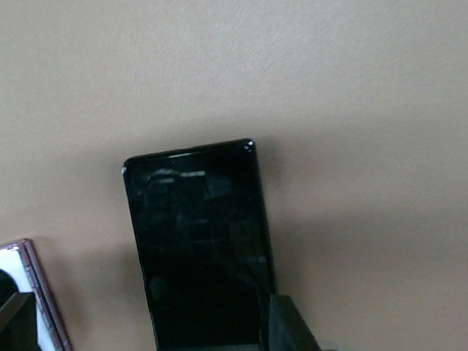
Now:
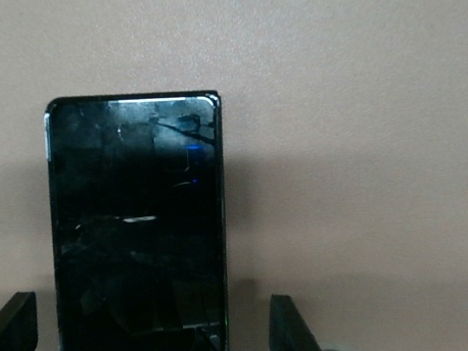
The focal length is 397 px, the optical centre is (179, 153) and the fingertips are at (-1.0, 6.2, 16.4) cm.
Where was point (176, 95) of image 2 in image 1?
[219, 146]
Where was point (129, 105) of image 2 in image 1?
[185, 157]
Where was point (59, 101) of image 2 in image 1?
[131, 160]
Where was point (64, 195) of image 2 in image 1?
[145, 230]
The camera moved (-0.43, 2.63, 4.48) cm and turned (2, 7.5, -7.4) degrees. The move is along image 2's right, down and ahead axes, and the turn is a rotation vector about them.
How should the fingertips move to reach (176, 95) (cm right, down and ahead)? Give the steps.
Match in image 1: (219, 146)
Lens distortion: small
Corrected for the turn = (219, 146) rotated by (-2, -7.5, 7.4) degrees = (167, 162)
Disparity in y = 162 - 95 = 67 px
Pixels from centre = 162 - 153 = 9 px
Depth = (focal length * move down - pixels from centre * move ahead) / disparity = (397 * 2.63 - 9 * 4.48) / 67 = (1044.11 - 40.32) / 67 = 1003.79 / 67 = 15.0 cm
Right of the camera = (x - centre x) * depth / focal length = (176 - 179) * 15.0 / 397 = -0.1 cm
Down from the camera = (y - centre y) * depth / focal length = (95 - 153) * 15.0 / 397 = -2.2 cm
From the fingertips = (right, down, depth) - fingertips = (-0.1, -2.2, 15.0) - (-1.0, 6.2, 16.4) = (0.9, -8.4, -1.4) cm
Between the fingers? no
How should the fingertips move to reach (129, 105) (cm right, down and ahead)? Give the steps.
Match in image 1: (185, 157)
Lens distortion: small
Corrected for the turn = (185, 157) rotated by (-2, -7.5, 7.4) degrees = (131, 168)
Disparity in y = 168 - 105 = 63 px
Pixels from centre = 168 - 153 = 15 px
Depth = (focal length * move down - pixels from centre * move ahead) / disparity = (397 * 2.63 - 15 * 4.48) / 63 = (1044.11 - 67.2) / 63 = 976.91 / 63 = 15.5 cm
Right of the camera = (x - centre x) * depth / focal length = (129 - 179) * 15.5 / 397 = -2.0 cm
Down from the camera = (y - centre y) * depth / focal length = (105 - 153) * 15.5 / 397 = -1.9 cm
From the fingertips = (right, down, depth) - fingertips = (-2.0, -1.9, 15.5) - (-1.0, 6.2, 16.4) = (-1.0, -8.1, -0.9) cm
Between the fingers? no
